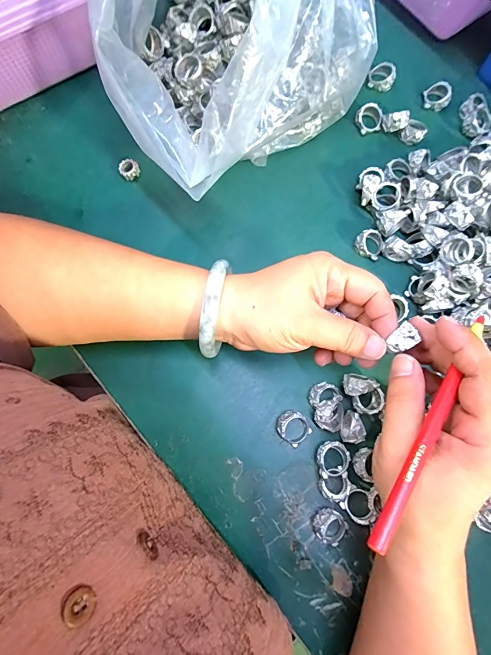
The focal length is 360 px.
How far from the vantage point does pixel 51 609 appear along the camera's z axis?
13.5 centimetres

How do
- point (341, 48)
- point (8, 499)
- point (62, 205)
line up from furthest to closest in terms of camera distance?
point (62, 205) > point (341, 48) > point (8, 499)

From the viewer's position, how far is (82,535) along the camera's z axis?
5.88 inches

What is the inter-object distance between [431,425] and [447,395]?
18 mm

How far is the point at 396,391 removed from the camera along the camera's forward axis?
204 mm

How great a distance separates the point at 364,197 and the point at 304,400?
0.596ft

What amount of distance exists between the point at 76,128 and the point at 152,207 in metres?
0.10

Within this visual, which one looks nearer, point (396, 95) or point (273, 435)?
point (273, 435)

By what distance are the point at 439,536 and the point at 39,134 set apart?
1.433ft

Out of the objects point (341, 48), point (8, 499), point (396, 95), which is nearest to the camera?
point (8, 499)

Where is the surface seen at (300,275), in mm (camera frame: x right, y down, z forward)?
(34, -32, 218)

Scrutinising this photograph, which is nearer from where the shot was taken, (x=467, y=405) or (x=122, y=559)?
(x=122, y=559)

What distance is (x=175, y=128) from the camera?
25.7cm

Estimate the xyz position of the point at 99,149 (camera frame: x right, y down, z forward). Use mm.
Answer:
(-134, -163, 332)

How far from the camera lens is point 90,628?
14.2 cm

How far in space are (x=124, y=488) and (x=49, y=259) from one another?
0.492 ft

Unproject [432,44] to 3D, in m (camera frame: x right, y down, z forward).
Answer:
(0.194, -0.292, 0.367)

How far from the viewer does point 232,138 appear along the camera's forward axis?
9.41 inches

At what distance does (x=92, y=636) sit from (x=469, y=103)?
479 mm

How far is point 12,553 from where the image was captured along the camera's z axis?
132 millimetres

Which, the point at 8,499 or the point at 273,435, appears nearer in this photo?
the point at 8,499

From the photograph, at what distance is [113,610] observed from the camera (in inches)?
5.84

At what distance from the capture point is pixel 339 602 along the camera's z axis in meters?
0.25
